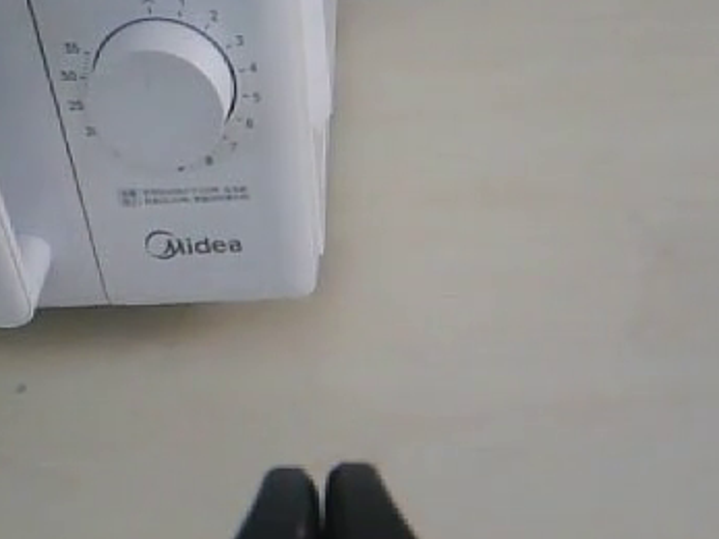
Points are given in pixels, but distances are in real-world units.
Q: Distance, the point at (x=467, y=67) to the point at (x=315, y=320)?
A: 23.2 cm.
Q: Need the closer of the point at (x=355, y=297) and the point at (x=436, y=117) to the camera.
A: The point at (x=355, y=297).
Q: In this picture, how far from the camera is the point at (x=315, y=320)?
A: 41.1 cm.
